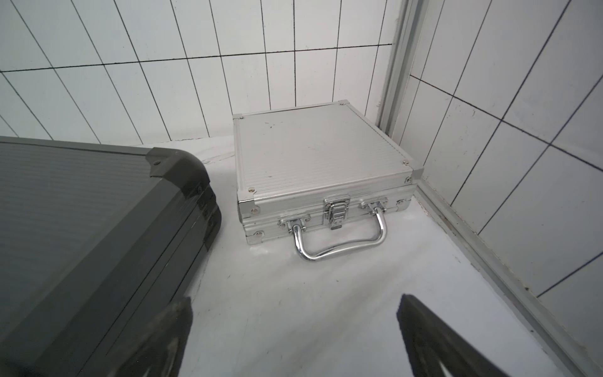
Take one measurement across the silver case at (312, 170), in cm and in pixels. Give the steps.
True size ≈ 21.6 cm
Opposite edges: (237, 181), (409, 156)
Apparent size = sqrt((409 - 237)^2 + (181 - 156)^2) = 174 px
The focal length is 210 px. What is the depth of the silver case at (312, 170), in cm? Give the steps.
Distance = focal length * true size / apparent size = 210 * 21.6 / 174 = 26.1 cm
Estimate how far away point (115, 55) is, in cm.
35.8
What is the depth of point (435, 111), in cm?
34.2
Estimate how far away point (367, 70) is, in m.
0.427
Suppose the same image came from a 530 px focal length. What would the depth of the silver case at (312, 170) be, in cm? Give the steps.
Distance = focal length * true size / apparent size = 530 * 21.6 / 174 = 65.8 cm
